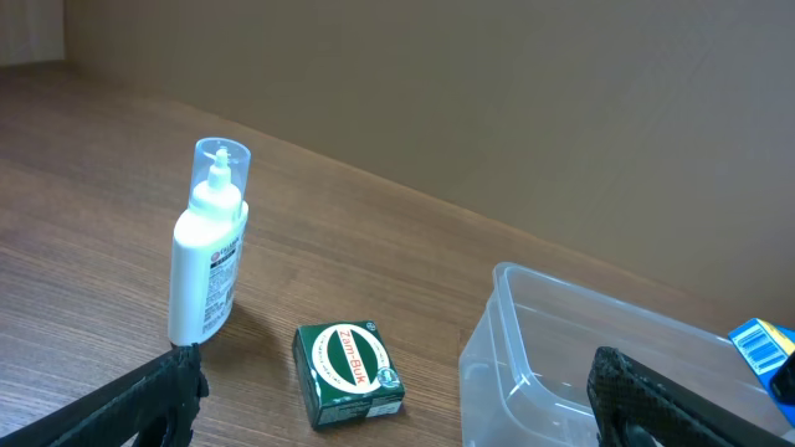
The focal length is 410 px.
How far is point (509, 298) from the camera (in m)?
0.266
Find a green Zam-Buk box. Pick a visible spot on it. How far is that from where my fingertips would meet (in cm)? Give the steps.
Where the fingertips would meet: pixel (394, 367), depth ≈ 9.5 cm
Green Zam-Buk box: pixel (352, 386), depth ≈ 25.8 cm
Forward = object depth - fingertip depth = 25.8 - 9.5 = 16.3 cm
Right of the fingertips ≈ -2.9 cm
Down from the fingertips ≈ 7.0 cm
Total distance = √(forward² + right² + down²) = √(16.3² + (-2.9)² + 7.0²) = 18.0 cm
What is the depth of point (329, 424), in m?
0.257
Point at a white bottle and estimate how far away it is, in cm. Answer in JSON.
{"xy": [211, 224], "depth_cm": 23.0}
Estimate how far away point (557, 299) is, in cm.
31.0
